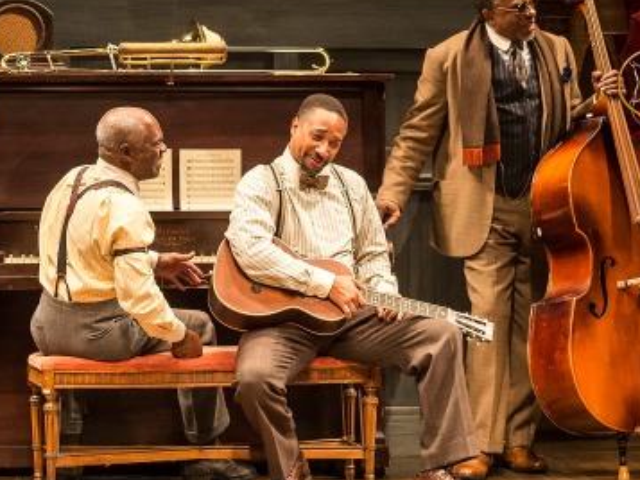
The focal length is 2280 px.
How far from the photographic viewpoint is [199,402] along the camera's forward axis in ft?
25.2

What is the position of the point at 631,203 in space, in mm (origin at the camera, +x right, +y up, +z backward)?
(972, 114, -7107)

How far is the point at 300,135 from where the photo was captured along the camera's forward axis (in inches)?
279

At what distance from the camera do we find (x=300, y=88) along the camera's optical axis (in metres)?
7.66

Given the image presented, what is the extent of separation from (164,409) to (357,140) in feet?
3.67

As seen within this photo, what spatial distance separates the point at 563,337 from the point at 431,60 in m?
1.15

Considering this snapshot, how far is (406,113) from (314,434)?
1179 mm

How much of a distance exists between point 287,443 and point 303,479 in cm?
13

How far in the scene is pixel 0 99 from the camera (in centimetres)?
752

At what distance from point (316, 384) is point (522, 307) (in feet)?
2.51

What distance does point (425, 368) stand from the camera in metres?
7.11

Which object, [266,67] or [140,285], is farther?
[266,67]

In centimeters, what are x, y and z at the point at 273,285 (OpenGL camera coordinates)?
(-14, -14, -703)

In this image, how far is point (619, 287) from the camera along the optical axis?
7146 millimetres

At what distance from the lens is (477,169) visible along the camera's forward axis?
7.62 metres

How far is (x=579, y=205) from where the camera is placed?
23.3ft

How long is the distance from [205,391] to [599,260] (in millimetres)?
1434

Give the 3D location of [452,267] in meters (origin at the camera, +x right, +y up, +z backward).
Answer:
(0.47, -0.10, -8.07)

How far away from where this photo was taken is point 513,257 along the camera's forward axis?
7710mm
